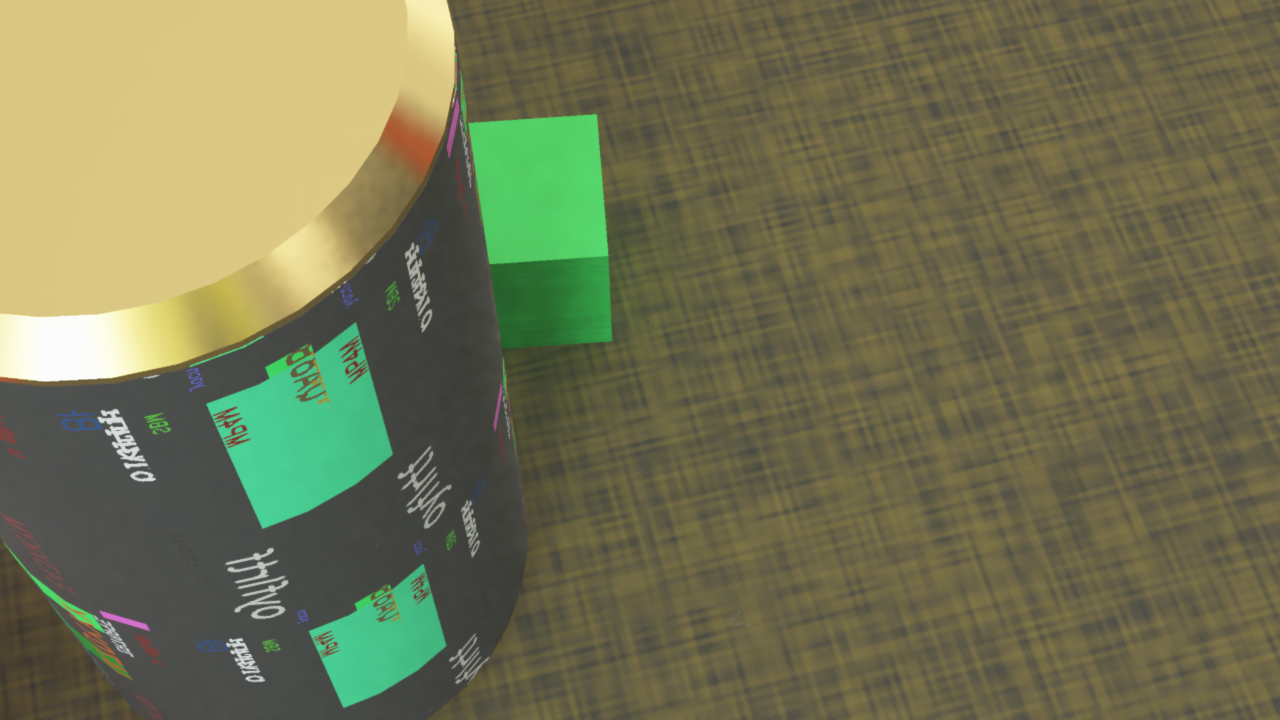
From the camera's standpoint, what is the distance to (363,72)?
176 millimetres

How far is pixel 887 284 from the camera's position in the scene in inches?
12.07

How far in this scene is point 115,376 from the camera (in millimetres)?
165

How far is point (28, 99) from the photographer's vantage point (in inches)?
6.88

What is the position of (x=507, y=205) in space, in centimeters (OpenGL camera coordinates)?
(-2.0, 2.3, -28.4)

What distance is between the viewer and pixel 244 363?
17.0 cm

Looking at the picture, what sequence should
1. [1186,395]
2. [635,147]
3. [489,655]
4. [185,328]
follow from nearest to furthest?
[185,328] < [489,655] < [1186,395] < [635,147]

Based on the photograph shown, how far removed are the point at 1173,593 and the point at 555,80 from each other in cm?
13.2

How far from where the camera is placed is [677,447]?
29.3 cm

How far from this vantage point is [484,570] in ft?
0.82

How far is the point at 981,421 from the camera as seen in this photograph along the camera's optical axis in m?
0.29

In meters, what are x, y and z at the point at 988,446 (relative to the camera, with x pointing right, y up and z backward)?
(0.053, -0.013, -0.293)

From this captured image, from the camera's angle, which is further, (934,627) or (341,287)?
(934,627)

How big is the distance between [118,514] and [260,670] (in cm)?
4.7

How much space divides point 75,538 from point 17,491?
0.01 metres

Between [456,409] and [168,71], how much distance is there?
0.174 ft

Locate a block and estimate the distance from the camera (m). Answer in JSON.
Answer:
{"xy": [545, 229], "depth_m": 0.282}
